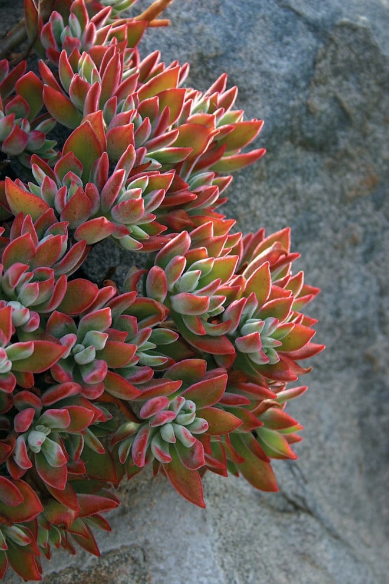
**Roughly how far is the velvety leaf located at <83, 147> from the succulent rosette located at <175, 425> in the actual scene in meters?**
0.174

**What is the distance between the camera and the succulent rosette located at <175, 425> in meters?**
0.566

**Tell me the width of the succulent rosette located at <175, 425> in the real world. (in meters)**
0.071

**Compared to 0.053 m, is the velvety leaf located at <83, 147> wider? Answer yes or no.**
no

